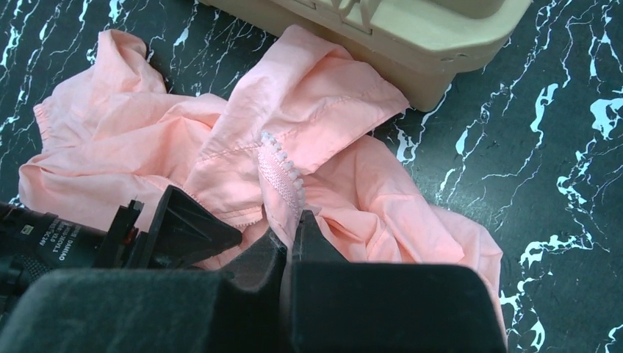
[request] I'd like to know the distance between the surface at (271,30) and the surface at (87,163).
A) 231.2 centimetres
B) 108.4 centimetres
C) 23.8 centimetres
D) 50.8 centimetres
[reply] C
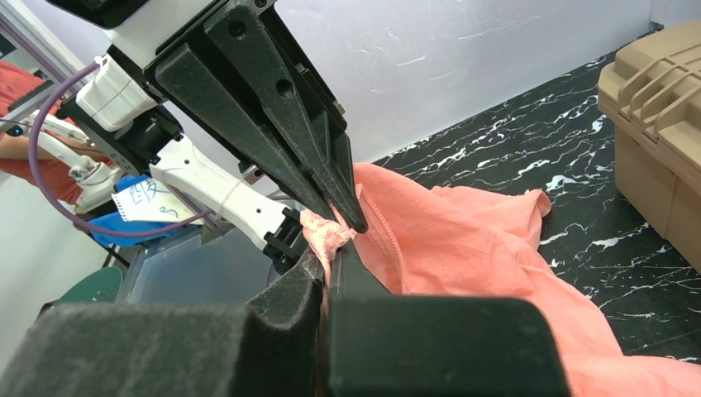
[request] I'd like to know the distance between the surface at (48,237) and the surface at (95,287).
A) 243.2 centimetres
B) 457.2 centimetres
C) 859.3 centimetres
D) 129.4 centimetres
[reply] D
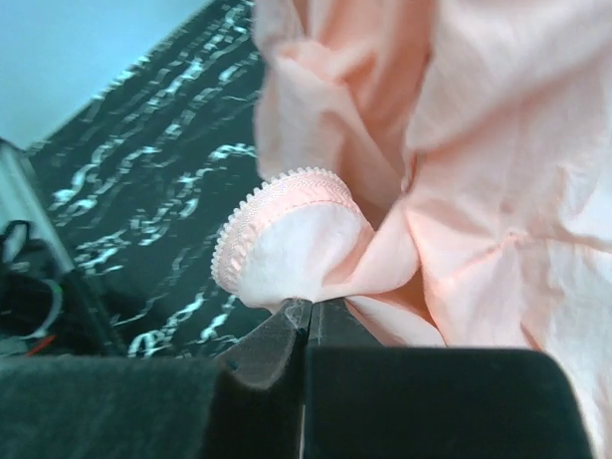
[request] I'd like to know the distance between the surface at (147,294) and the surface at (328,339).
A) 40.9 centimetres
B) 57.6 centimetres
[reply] A
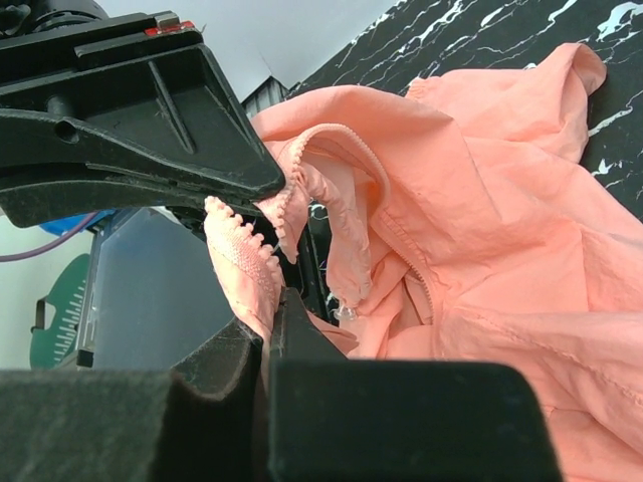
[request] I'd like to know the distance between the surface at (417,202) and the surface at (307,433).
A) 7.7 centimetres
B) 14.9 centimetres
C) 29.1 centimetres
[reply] C
